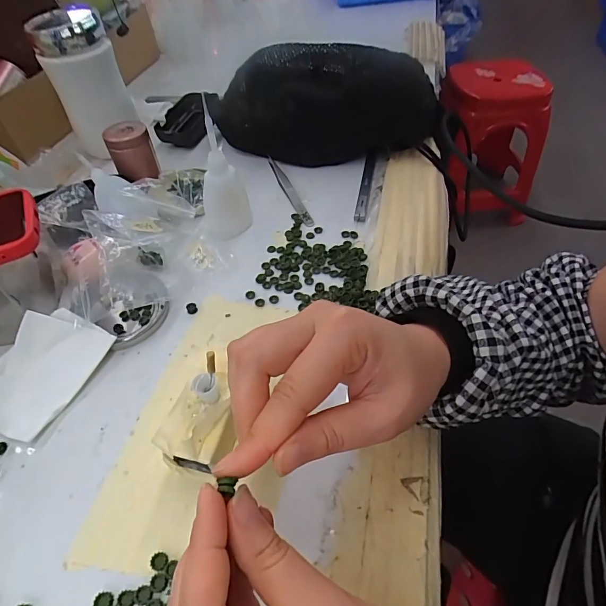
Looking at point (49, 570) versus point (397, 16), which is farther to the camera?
point (397, 16)

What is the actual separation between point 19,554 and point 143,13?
80.0 cm

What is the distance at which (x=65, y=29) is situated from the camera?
1.354 ft

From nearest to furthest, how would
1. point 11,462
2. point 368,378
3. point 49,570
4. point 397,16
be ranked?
point 368,378, point 49,570, point 11,462, point 397,16

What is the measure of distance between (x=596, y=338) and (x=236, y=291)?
288 mm

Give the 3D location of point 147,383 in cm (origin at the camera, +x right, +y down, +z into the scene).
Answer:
(-11.5, 6.0, 29.7)

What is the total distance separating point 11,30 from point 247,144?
0.370 metres

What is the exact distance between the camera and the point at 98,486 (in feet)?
0.816

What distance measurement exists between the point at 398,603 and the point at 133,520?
154 millimetres

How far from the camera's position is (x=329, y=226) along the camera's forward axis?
0.398 m

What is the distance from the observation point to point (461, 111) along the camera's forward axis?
128.9cm

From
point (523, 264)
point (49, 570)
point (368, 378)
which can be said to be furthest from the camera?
point (523, 264)

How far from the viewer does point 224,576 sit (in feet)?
0.455

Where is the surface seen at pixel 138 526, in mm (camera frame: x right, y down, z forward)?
(-96, 131, 234)

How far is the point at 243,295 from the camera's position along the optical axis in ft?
1.134

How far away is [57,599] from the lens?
213 millimetres

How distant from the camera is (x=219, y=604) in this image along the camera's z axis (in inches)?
5.26

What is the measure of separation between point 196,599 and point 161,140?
504mm

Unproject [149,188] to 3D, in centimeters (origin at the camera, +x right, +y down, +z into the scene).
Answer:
(-14.9, -11.2, 39.0)

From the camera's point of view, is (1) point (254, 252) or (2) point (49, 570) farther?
(1) point (254, 252)

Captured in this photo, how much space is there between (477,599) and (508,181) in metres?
1.712

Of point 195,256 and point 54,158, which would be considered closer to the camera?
point 195,256

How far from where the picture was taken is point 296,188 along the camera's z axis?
0.438 m
